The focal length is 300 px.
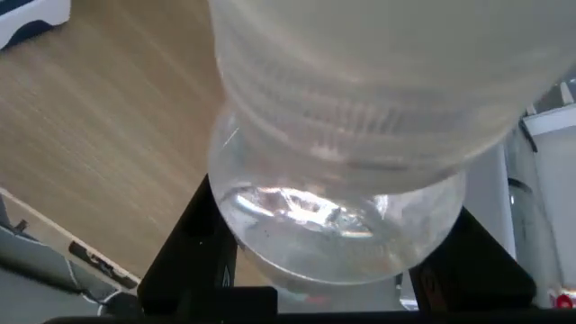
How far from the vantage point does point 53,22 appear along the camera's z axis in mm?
332
